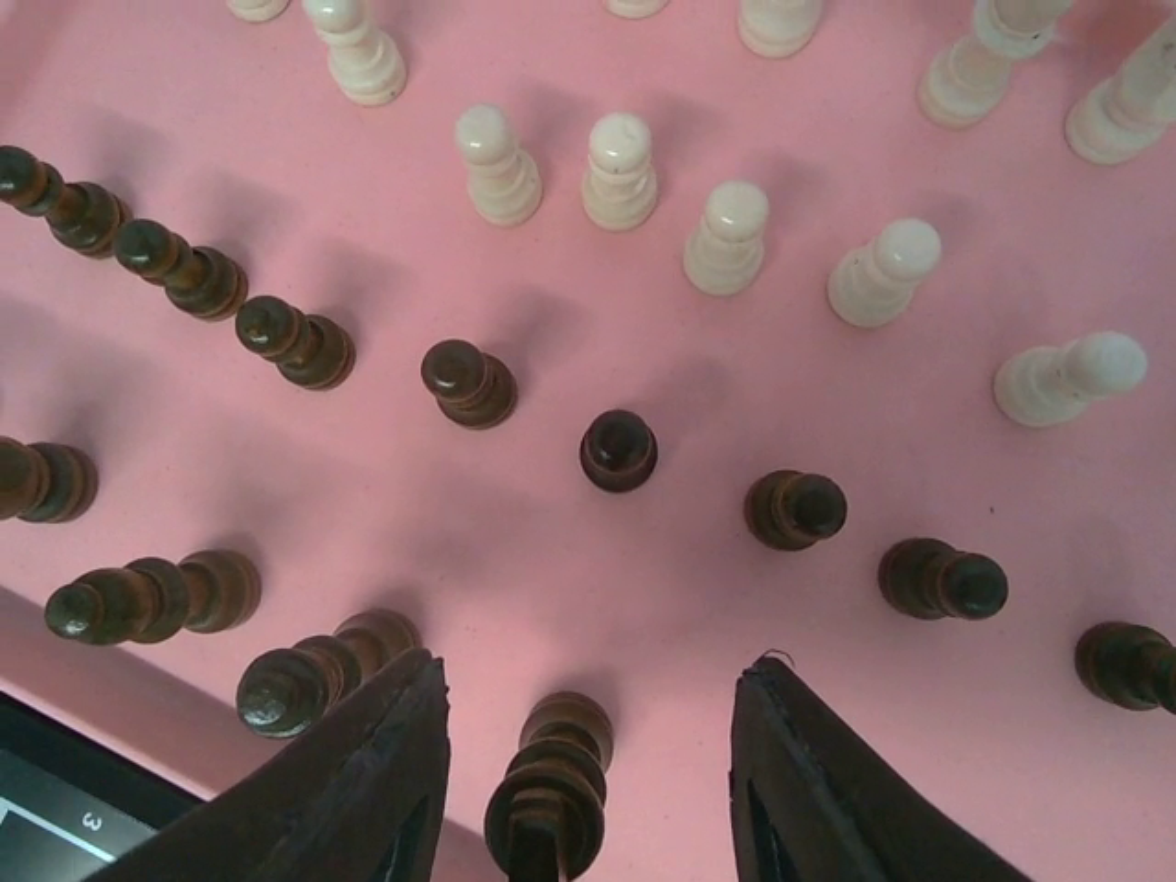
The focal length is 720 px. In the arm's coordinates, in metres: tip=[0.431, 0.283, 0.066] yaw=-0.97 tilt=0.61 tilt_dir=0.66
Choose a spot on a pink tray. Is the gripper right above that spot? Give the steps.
Pink tray: pixel (541, 579)
Going straight down, the gripper lands at: (609, 647)
Error right in the picture ~ -0.014 m
Error up in the picture ~ 0.013 m
Picture right, in the arm's axes = (cos(yaw), sin(yaw)) = (cos(-0.97), sin(-0.97)) = (0.565, -0.825)
Picture up, in the arm's axes = (-sin(yaw), cos(yaw)) = (0.825, 0.565)
Move = error right * picture right + error up * picture up = -0.014 * (0.565, -0.825) + 0.013 * (0.825, 0.565) = (0.003, 0.019) m
Target = tip + move = (0.431, 0.283) + (0.003, 0.019) = (0.434, 0.302) m
Distance to move = sqrt(0.003**2 + 0.019**2) = 0.019 m
Lined up (within 0.02 m)? 0.019 < 0.02, so yes
